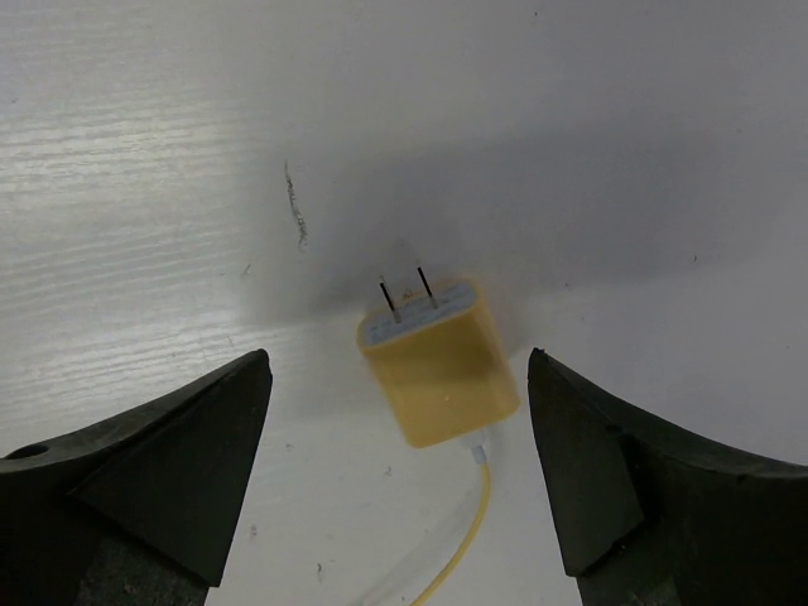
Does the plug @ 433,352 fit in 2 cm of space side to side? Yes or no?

No

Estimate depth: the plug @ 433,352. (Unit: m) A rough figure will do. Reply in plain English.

Seen from the camera, the plug @ 433,352 lies at a depth of 0.15 m.

